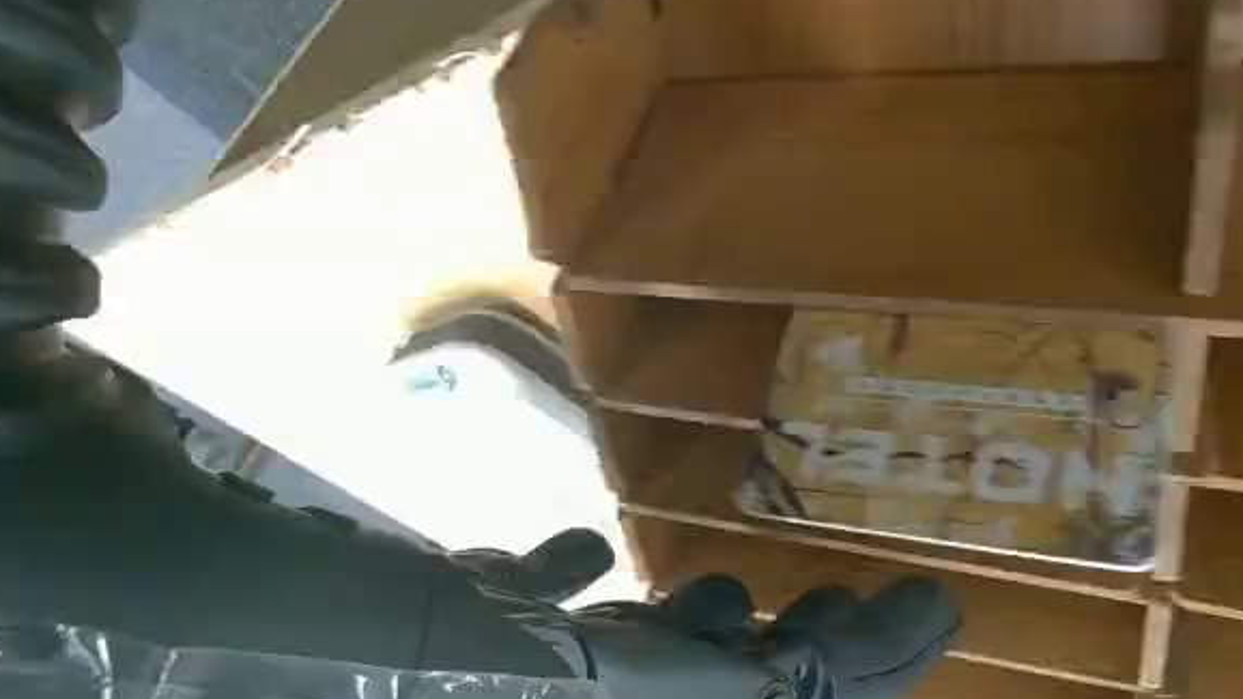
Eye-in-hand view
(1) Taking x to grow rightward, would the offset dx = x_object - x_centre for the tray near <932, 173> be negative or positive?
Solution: Positive
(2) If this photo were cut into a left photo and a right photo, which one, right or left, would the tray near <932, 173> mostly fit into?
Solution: Right
